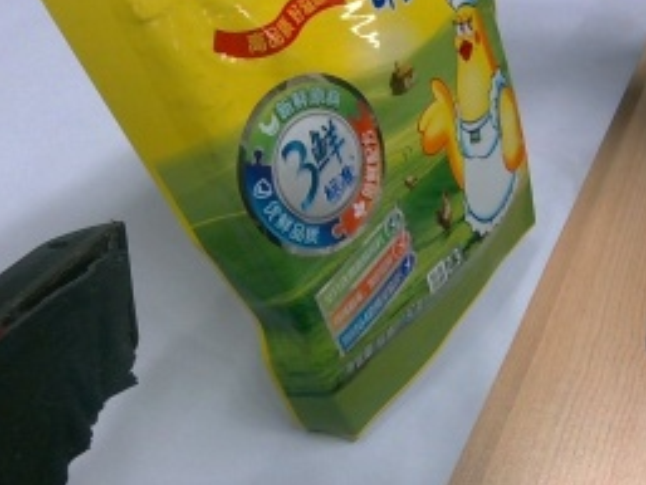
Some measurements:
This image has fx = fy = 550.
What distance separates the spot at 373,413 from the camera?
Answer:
~16.7 cm.
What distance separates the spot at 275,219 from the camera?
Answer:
~12.8 cm.
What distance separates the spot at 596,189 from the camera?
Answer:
~28.2 cm.
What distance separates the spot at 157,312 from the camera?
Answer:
~19.6 cm.
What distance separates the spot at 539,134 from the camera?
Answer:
~28.5 cm.
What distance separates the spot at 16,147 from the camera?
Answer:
~26.0 cm.
